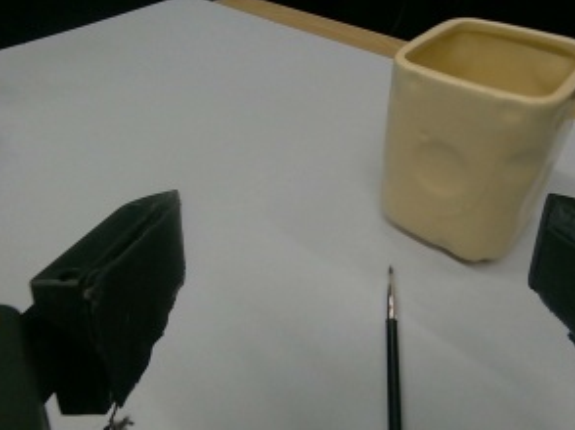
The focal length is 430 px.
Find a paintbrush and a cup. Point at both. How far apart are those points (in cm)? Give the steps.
Paintbrush: pixel (390, 352), depth ≈ 21.1 cm
Cup: pixel (476, 137), depth ≈ 19.6 cm
Difference in the image plane ≈ 11.2 cm
Depth difference = 21.1 − 19.6 = 1.5 cm
Total distance = √(difference in the image plane² + depth difference²) = √(11.2² + 1.5²) = 11.3 cm
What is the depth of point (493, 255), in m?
0.24
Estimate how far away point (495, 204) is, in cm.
21.2
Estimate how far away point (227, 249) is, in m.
0.27
